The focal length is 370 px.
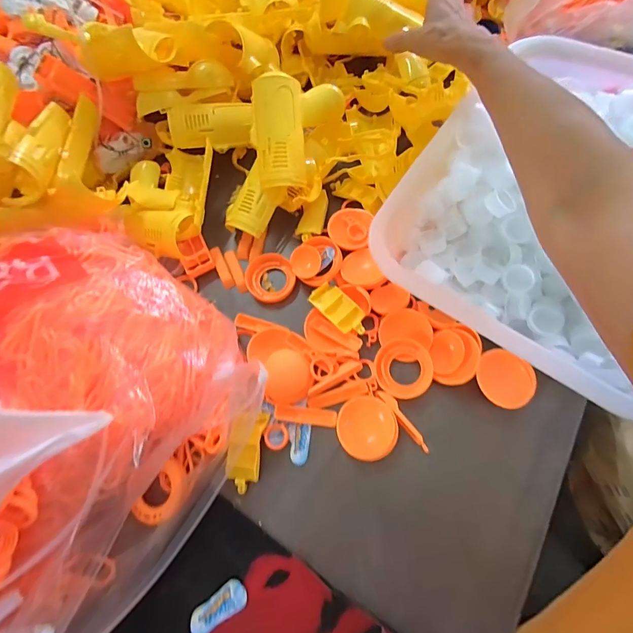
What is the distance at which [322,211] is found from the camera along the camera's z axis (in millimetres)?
445

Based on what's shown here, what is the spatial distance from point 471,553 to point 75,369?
0.375 m

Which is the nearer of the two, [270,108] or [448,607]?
[448,607]

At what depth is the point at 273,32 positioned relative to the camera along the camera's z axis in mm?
497

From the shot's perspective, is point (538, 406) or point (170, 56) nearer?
point (538, 406)

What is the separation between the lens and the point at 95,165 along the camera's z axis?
471 mm

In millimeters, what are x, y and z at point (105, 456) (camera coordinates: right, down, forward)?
(-173, 114, 317)

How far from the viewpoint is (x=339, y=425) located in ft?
1.194

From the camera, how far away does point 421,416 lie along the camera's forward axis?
367 mm

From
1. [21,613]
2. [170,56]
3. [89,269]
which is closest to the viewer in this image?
[21,613]

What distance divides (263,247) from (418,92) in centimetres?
27.9

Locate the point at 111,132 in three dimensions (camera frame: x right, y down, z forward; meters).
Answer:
(-0.271, -0.244, 0.472)

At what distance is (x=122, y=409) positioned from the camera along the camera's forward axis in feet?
1.059

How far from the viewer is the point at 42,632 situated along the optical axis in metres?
0.285

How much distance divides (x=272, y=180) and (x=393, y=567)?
0.396 m

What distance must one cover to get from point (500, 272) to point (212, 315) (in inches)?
11.77

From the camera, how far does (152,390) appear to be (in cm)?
33.3

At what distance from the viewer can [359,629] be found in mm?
322

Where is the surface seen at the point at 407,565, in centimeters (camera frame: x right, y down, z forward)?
(7.9, 21.3, 33.4)

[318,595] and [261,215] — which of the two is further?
[261,215]

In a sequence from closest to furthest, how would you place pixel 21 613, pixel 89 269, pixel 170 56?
pixel 21 613, pixel 89 269, pixel 170 56

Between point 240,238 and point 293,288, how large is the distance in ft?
0.317

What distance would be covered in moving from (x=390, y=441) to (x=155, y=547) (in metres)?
0.230
